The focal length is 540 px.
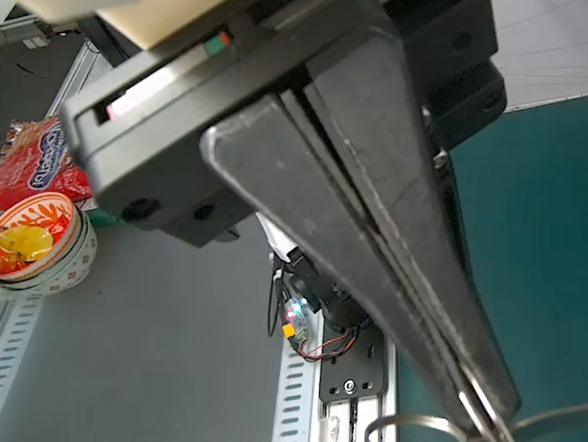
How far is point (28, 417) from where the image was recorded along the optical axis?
73.0cm

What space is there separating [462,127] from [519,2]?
594 mm

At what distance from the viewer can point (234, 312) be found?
0.708 m

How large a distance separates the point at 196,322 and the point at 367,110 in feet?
2.063

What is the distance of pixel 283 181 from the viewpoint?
0.404 feet

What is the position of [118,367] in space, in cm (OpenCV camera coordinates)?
(-19.0, 15.8, 72.4)

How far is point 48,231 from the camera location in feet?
2.673

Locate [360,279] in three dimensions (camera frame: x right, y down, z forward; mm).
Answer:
(16, 12, 120)

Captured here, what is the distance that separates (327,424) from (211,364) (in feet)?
0.543

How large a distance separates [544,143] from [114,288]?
595mm

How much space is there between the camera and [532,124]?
702 mm

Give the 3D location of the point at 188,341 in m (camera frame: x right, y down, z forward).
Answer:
(-0.112, 0.131, 0.708)

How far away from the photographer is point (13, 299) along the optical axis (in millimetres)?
860

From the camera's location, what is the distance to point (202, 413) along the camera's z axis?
644mm

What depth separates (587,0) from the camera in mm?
633

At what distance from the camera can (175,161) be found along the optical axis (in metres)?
0.136

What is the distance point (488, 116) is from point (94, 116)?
106mm
